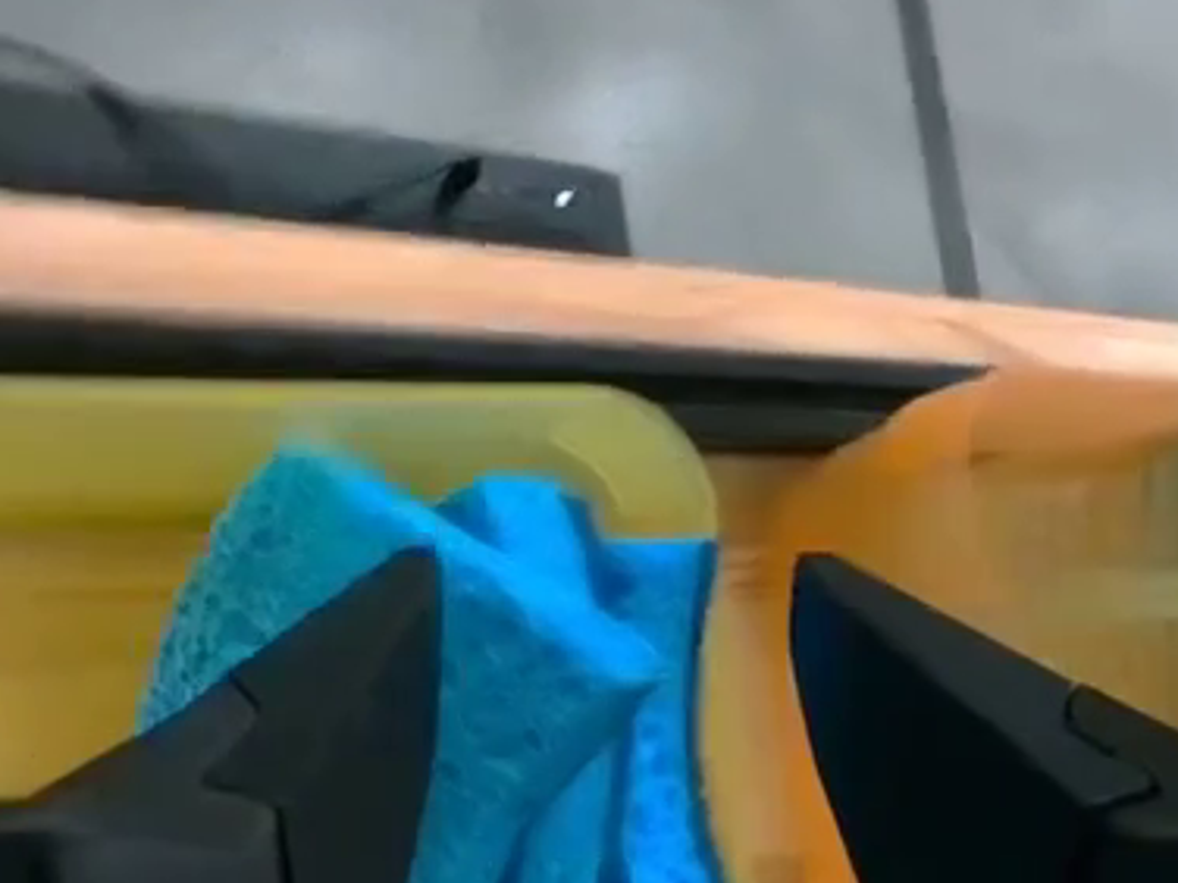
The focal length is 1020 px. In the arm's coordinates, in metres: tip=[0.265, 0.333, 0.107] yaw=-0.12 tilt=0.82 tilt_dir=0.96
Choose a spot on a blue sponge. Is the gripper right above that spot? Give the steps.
Blue sponge: pixel (477, 684)
Spot straight below the gripper: (626, 606)
Error right in the picture ≈ -0.013 m
Error up in the picture ≈ -0.009 m
Picture right, in the arm's axes = (cos(yaw), sin(yaw)) = (cos(-0.12), sin(-0.12)) = (0.993, -0.120)
Picture up, in the arm's axes = (-sin(yaw), cos(yaw)) = (0.120, 0.993)
Move = error right × picture right + error up × picture up = -0.013 × (0.993, -0.120) + (-0.009) × (0.120, 0.993) = (-0.014, -0.007) m
Target = tip + move = (0.265, 0.333) + (-0.014, -0.007) = (0.251, 0.326) m
Distance to move = √((-0.014)² + (-0.007)²) = 0.016 m
Lined up (within 0.02 m)? 0.016 < 0.02, so yes
